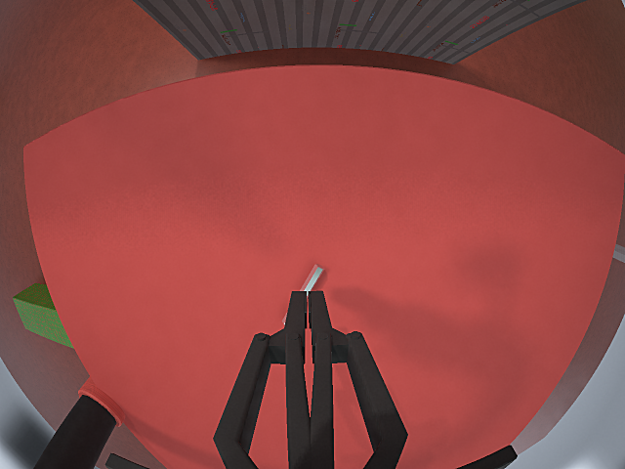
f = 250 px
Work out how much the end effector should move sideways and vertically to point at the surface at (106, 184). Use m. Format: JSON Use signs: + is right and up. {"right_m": -0.172, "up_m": 0.080}
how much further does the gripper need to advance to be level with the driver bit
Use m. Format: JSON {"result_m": 0.027}
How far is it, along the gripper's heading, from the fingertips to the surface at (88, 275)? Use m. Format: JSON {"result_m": 0.030}
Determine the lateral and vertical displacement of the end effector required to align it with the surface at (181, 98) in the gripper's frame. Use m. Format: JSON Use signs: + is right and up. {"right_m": -0.093, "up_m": 0.139}
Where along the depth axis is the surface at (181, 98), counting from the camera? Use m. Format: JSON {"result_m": 0.148}
